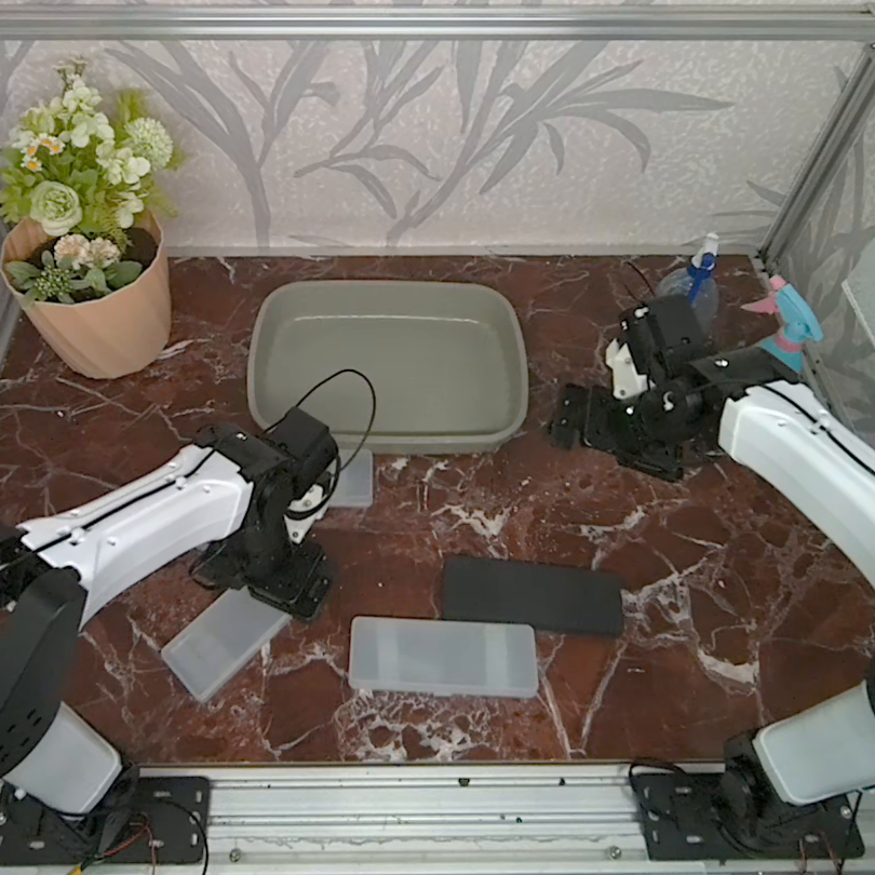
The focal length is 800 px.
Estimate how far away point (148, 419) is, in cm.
104.7
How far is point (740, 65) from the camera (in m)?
1.040
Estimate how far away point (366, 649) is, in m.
0.841
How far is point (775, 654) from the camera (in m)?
0.858
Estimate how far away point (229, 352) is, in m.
1.116
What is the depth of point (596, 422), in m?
0.787
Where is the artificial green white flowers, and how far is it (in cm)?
(79, 174), 91.9 cm
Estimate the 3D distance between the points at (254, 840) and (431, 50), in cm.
89.8
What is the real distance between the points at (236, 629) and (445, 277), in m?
0.598
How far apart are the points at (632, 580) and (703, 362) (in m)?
0.373
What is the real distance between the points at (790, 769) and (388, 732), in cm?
36.3
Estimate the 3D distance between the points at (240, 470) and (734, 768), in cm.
48.7
